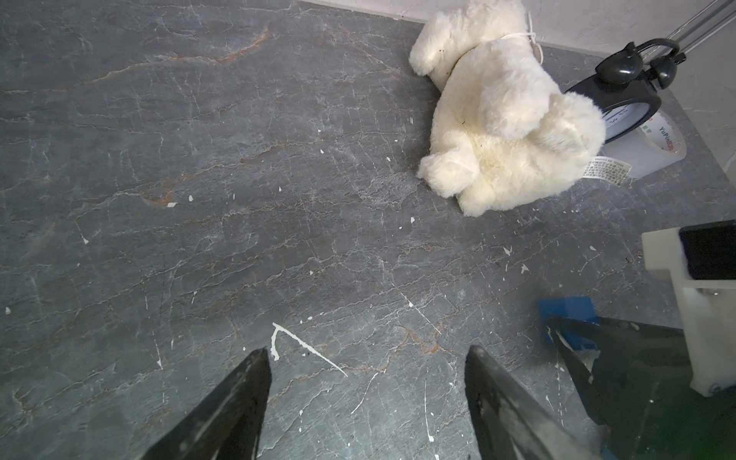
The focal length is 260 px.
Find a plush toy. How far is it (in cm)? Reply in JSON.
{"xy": [517, 136], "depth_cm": 20.2}
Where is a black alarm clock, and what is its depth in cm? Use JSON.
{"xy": [619, 88], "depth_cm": 27.0}
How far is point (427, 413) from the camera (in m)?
0.208
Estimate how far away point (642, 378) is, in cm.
15.5
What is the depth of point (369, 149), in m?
0.285
